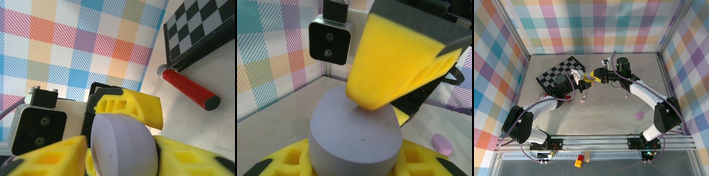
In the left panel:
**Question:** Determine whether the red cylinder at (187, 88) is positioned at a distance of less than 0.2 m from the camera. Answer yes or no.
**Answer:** No

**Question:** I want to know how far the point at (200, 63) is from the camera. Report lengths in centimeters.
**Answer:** Approx. 37.7 cm

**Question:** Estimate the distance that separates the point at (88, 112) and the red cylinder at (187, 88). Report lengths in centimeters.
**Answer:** Approx. 29.5 cm

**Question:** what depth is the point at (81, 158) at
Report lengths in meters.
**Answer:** Approx. 0.085 m

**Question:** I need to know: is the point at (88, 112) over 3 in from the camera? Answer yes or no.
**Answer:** Yes

